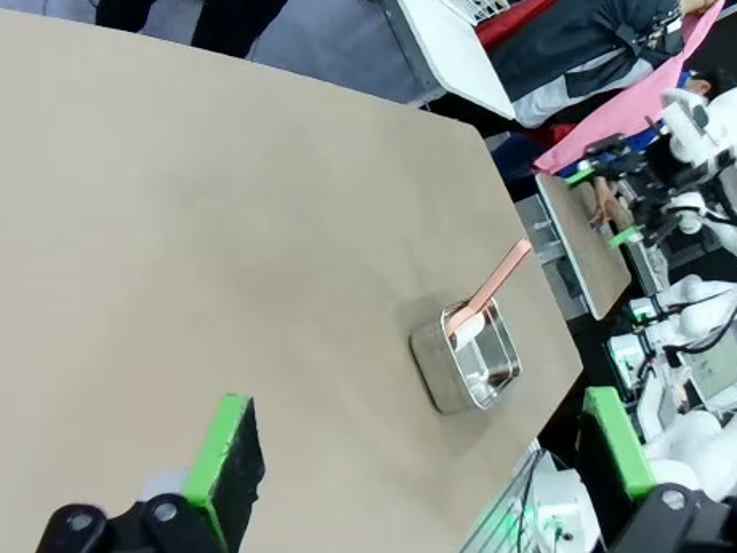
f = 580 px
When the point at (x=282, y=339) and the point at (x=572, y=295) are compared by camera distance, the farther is the point at (x=572, y=295).
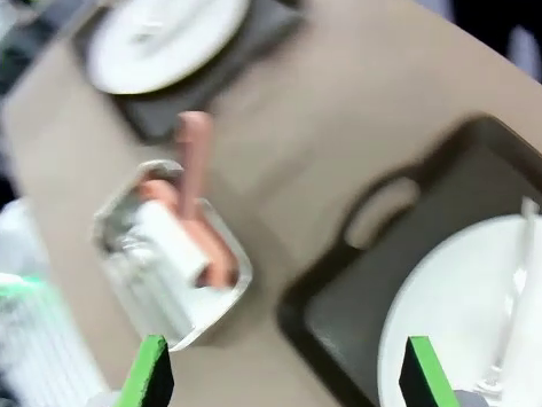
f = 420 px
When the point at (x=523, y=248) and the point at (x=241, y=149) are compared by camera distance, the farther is the point at (x=241, y=149).
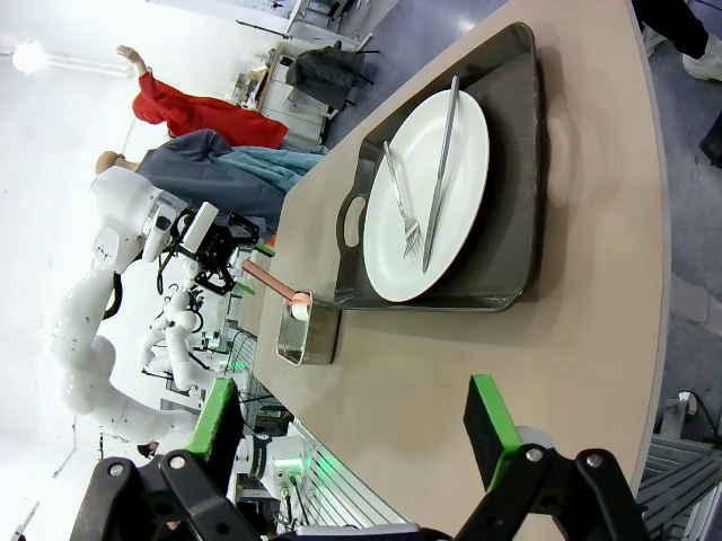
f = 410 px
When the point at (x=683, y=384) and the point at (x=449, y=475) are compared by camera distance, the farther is the point at (x=683, y=384).
